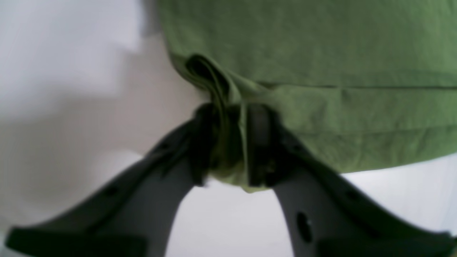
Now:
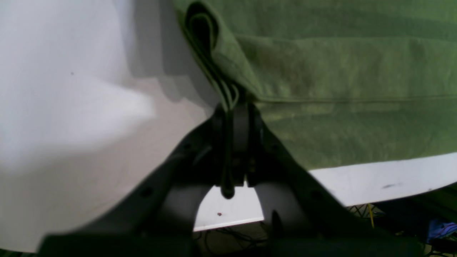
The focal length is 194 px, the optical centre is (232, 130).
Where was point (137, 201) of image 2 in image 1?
on the gripper
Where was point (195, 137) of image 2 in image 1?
on the gripper
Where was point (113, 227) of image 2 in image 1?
on the gripper
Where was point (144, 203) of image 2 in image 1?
on the gripper
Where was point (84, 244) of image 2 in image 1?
on the gripper
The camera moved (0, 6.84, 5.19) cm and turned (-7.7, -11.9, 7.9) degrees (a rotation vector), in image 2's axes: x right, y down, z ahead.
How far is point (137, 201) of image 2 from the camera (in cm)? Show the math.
Same point in image 1: it moves with the camera, so can't triangulate
Estimated depth ≈ 5.8 cm
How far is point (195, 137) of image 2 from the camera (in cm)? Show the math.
Same point in image 1: it moves with the camera, so can't triangulate
Estimated depth ≈ 9.2 cm
